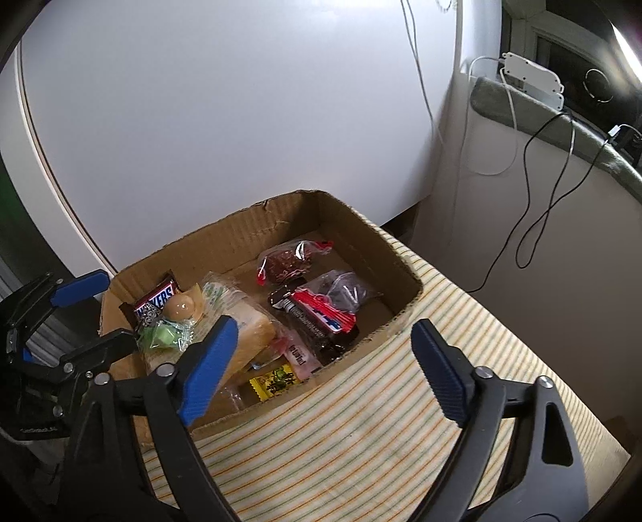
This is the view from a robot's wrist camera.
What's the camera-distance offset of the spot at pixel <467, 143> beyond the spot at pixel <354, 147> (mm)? 86 mm
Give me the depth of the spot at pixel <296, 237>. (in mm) 291 mm
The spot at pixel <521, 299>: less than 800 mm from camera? Yes
